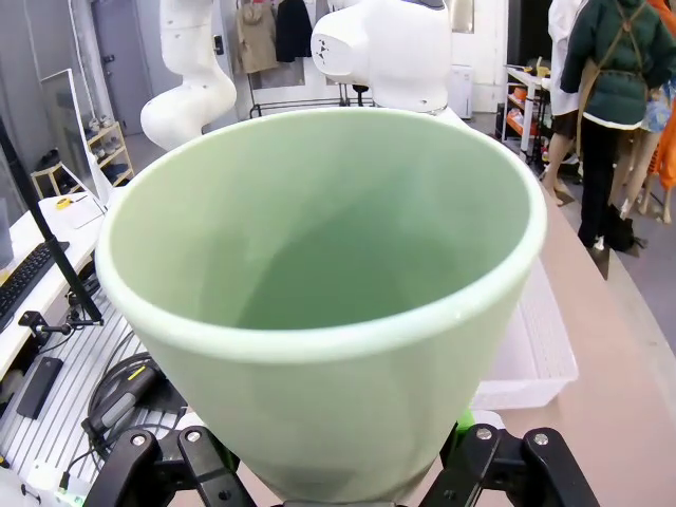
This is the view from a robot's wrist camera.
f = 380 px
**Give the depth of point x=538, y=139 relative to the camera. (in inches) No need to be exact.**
about 99 inches

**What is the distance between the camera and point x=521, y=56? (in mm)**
about 3172 millimeters

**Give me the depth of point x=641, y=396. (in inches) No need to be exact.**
about 14 inches

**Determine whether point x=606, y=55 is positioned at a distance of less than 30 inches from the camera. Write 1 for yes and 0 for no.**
0

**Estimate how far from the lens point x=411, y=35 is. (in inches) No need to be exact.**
about 13 inches

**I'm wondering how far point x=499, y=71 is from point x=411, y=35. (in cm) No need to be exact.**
about 383 centimeters

